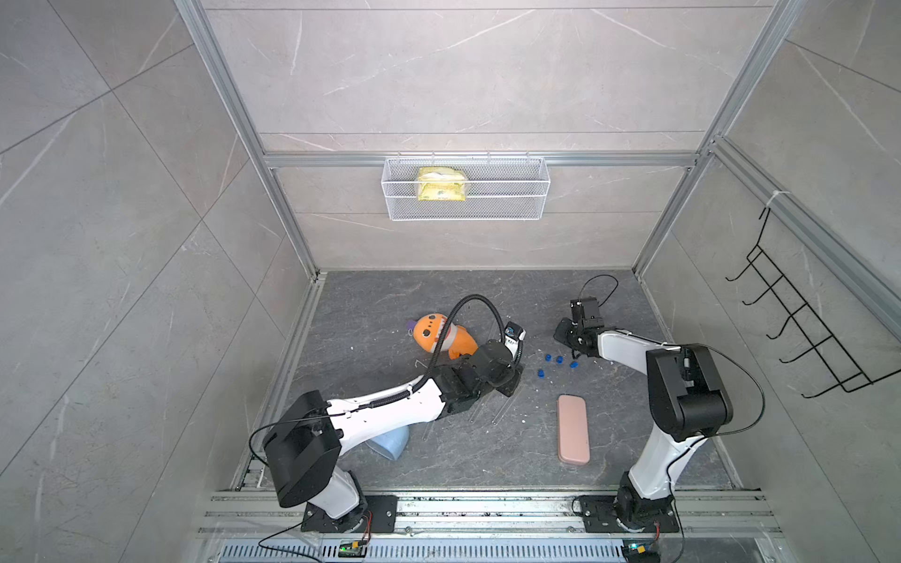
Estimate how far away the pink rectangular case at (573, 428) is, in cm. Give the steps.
Real span ~ 16.5 cm
Edges: (573, 395), (573, 462)
Span in the image = 462 - 395 = 67 px
Focal length ~ 340 px
Depth = focal length * real span / span in the image = 340 * 16.5 / 67 = 83.7 cm
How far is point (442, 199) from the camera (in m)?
0.882
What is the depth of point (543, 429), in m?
0.878
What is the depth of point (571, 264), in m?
1.261
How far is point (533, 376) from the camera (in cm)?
97.0
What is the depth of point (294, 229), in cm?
109.9
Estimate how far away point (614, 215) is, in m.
1.097
